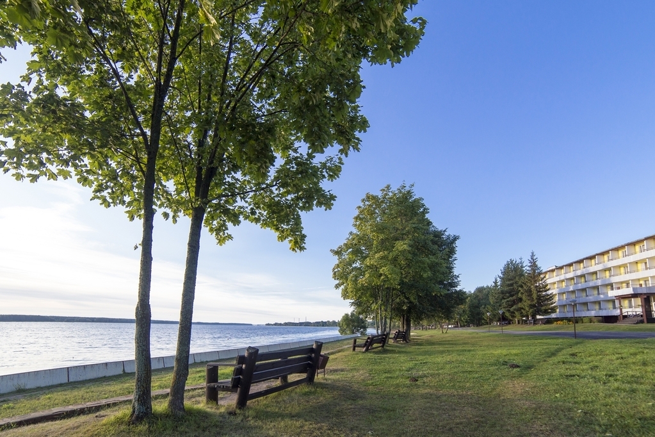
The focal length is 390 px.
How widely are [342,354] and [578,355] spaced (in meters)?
8.72

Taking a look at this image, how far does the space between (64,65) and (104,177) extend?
216cm

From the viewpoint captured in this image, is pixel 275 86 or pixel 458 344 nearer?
pixel 275 86

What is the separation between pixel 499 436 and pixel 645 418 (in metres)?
2.24

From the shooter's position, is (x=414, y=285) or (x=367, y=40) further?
(x=414, y=285)

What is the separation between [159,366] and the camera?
17016 millimetres

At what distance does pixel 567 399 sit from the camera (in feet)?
22.0

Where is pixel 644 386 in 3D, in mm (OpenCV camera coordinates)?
(5877, 3116, 7266)

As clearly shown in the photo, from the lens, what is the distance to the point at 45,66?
19.9ft

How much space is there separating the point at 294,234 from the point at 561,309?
82.2m

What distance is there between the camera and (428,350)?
1805 cm

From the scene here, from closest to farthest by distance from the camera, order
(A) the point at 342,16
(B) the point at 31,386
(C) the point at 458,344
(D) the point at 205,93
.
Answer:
(A) the point at 342,16
(D) the point at 205,93
(B) the point at 31,386
(C) the point at 458,344

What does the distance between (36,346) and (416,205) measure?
37.3 meters

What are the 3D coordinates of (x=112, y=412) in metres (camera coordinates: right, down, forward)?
(-3.51, 3.17, 6.40)

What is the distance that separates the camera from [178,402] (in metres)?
5.77

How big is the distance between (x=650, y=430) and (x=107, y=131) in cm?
845

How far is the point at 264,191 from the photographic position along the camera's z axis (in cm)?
807

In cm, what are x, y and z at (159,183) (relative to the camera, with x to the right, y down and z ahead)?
(-346, -72, 807)

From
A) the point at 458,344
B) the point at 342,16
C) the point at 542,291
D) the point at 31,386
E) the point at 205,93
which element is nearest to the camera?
the point at 342,16

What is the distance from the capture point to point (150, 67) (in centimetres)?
723

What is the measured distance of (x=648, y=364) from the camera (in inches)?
376

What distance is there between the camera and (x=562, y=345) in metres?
16.8

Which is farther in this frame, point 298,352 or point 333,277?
point 333,277
